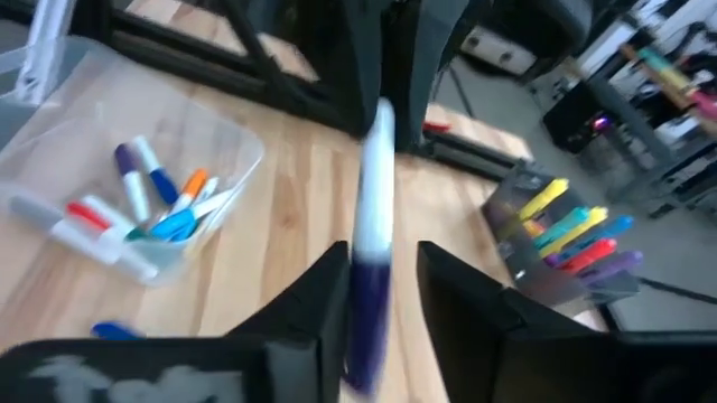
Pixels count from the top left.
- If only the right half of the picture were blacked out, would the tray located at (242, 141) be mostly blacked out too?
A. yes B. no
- B
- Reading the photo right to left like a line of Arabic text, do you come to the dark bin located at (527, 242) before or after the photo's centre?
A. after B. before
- B
